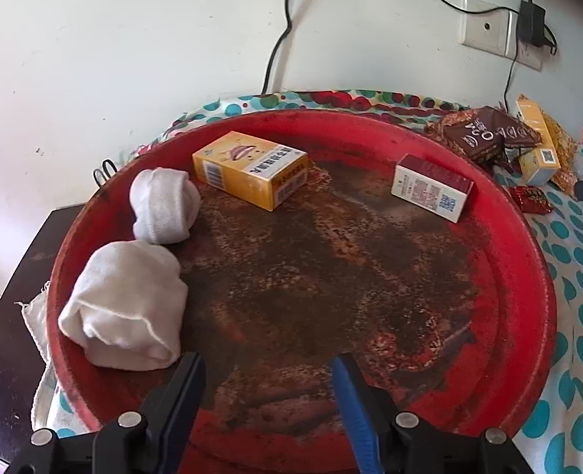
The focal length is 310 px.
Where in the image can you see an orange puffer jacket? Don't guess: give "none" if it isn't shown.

none

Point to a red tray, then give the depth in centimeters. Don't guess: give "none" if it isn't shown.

<533, 290>, 14.8 cm

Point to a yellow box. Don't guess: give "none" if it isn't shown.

<251, 168>

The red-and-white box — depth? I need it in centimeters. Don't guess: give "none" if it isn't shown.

22.6 cm.

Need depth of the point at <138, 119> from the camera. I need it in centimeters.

43.8 cm.

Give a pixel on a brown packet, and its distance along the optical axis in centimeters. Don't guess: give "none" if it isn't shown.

<484, 138>, 26.5 cm

